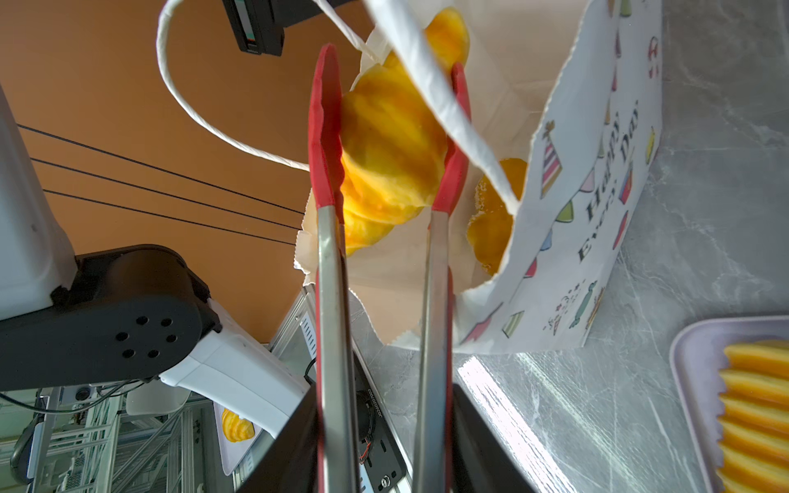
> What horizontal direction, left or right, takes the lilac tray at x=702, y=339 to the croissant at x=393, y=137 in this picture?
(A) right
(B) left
B
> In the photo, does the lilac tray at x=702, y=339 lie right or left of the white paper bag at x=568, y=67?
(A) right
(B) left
A
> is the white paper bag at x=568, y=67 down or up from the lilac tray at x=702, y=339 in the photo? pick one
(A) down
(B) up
B
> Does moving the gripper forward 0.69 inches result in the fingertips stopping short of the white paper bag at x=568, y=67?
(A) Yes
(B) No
A
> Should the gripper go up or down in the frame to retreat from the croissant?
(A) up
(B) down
B
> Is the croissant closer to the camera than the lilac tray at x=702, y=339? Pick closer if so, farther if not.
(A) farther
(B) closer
B
